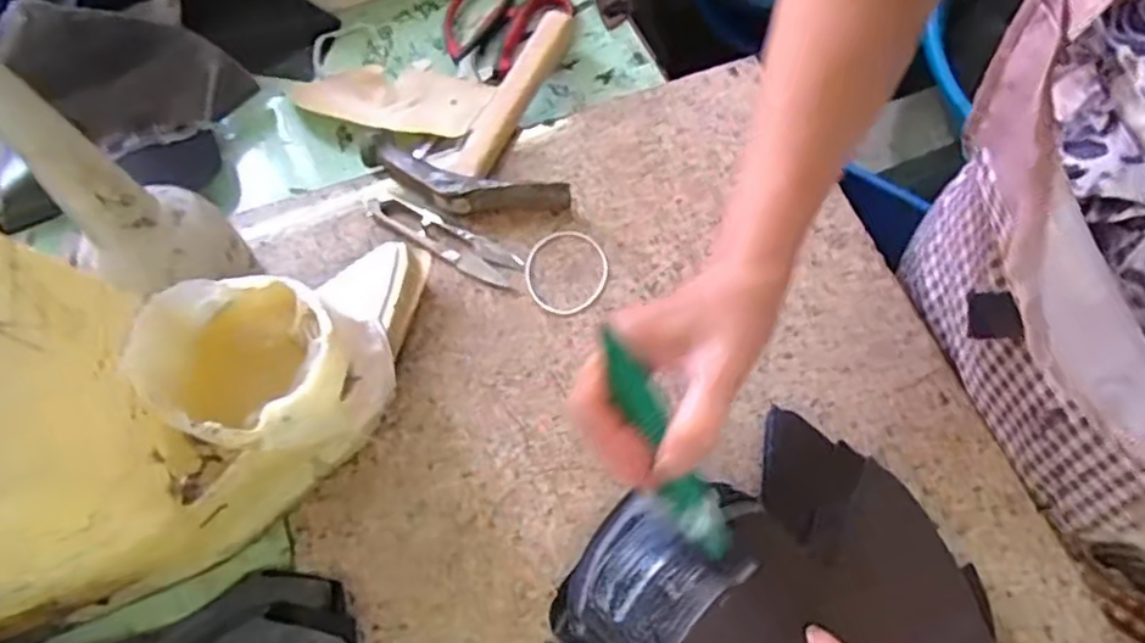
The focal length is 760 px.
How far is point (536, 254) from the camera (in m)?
0.485
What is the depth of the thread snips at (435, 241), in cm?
49.6
